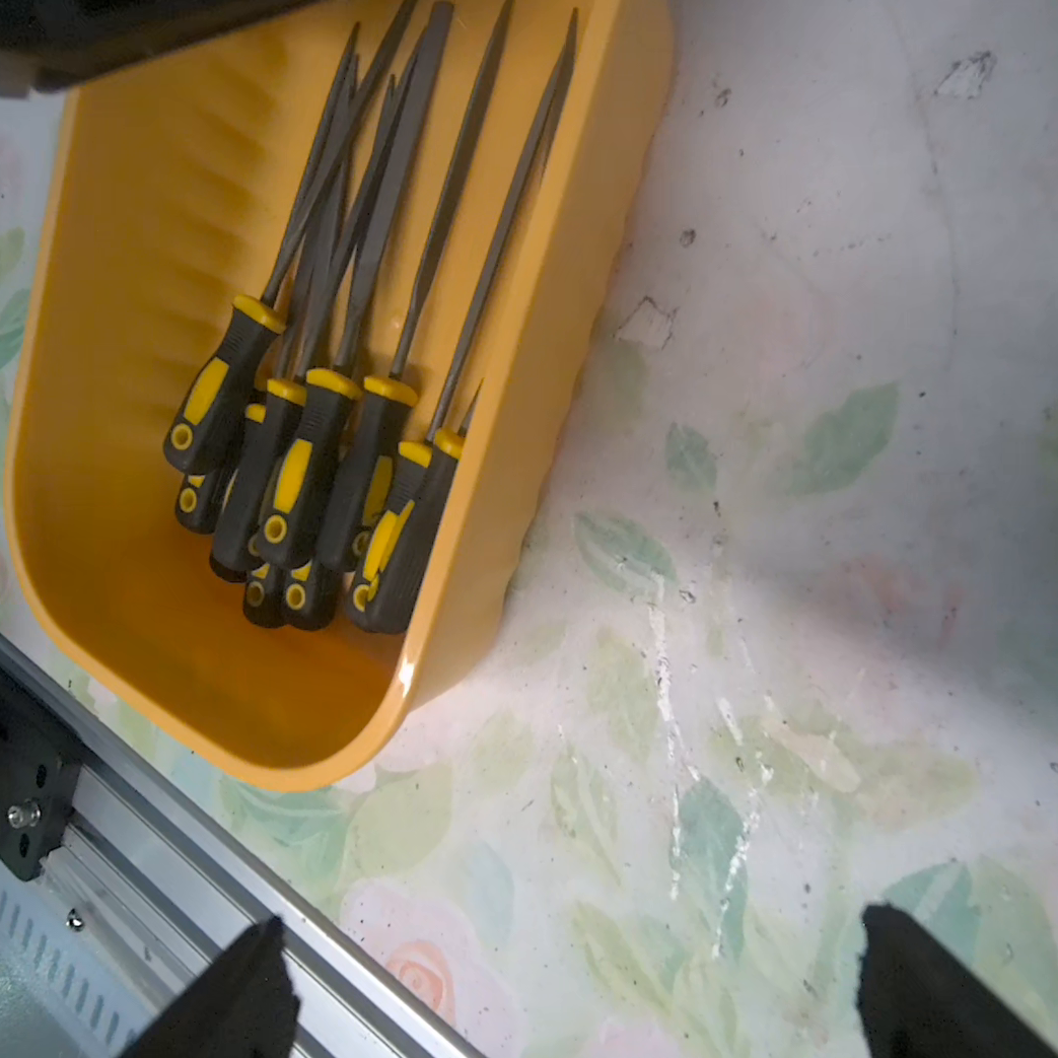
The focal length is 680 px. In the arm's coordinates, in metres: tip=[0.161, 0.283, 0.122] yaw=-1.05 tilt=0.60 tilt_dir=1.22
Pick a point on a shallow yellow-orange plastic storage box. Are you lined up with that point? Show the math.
Shallow yellow-orange plastic storage box: at (187, 136)
Spot straight below the gripper: (712, 730)
Gap right in the image ≈ -0.156 m
Gap up in the image ≈ 0.168 m
Image right, in the arm's axes = (cos(yaw), sin(yaw)) = (cos(-1.05), sin(-1.05)) = (0.498, -0.867)
Image up, in the arm's axes = (-sin(yaw), cos(yaw)) = (0.867, 0.498)
Move = gap right × image right + gap up × image up = -0.156 × (0.498, -0.867) + 0.168 × (0.867, 0.498) = (0.068, 0.219) m
New position = tip + move = (0.161, 0.283) + (0.068, 0.219) = (0.229, 0.502) m
Distance to move = √(0.068² + 0.219²) = 0.229 m
Lined up (within 0.02 m)? 0.229 ≥ 0.02, so no
